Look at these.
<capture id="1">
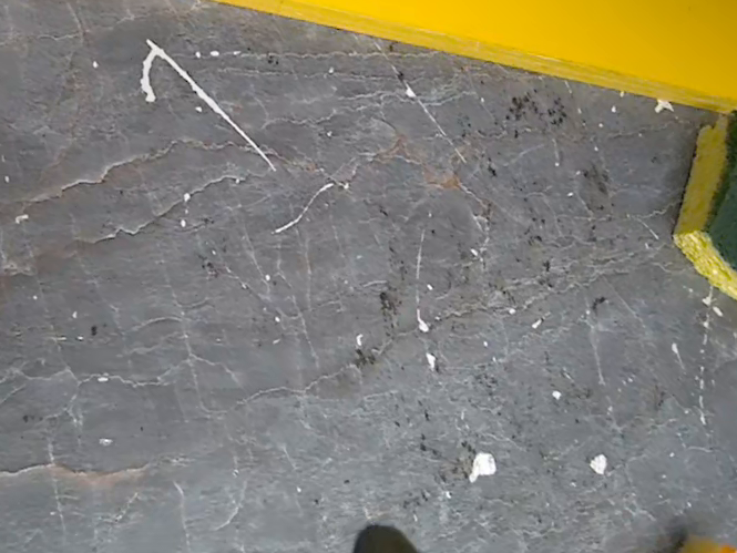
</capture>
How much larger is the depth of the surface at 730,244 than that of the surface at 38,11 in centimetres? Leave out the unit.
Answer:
12.3
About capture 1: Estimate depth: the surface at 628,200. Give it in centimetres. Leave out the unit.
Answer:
38.5
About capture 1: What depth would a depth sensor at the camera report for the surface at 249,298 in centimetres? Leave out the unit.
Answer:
28.0
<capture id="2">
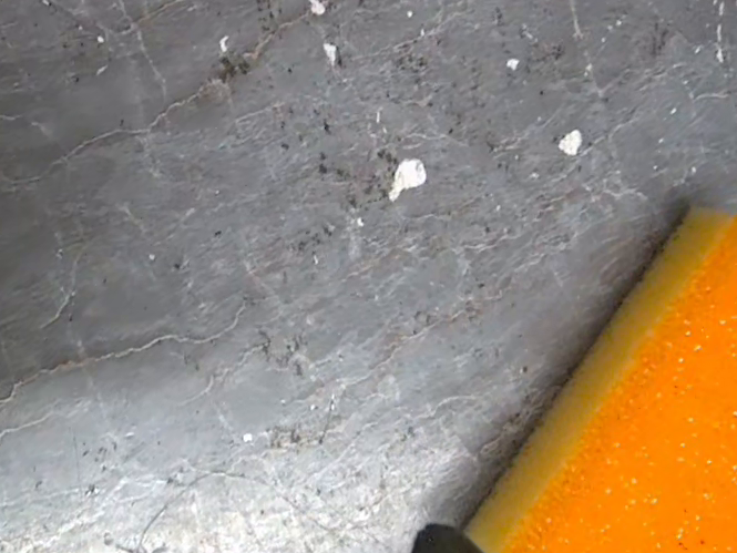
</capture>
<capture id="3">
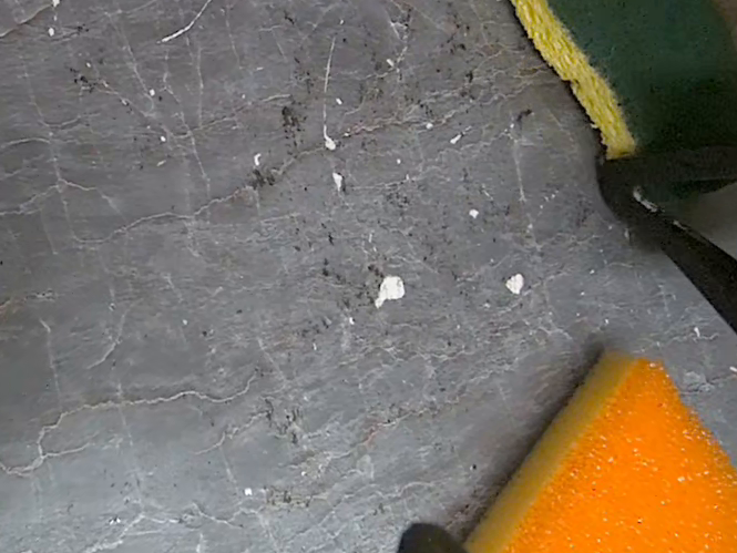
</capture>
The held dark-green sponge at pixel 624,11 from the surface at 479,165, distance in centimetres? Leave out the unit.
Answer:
8.1
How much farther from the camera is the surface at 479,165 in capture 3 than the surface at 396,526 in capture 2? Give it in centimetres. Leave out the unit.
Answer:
7.5
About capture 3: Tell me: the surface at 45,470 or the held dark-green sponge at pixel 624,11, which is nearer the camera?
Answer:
surface at 45,470
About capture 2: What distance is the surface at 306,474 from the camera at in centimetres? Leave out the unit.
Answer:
20.9
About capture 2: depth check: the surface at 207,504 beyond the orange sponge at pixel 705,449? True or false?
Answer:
False.
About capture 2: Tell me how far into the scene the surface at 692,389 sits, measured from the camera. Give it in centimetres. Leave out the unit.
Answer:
23.4
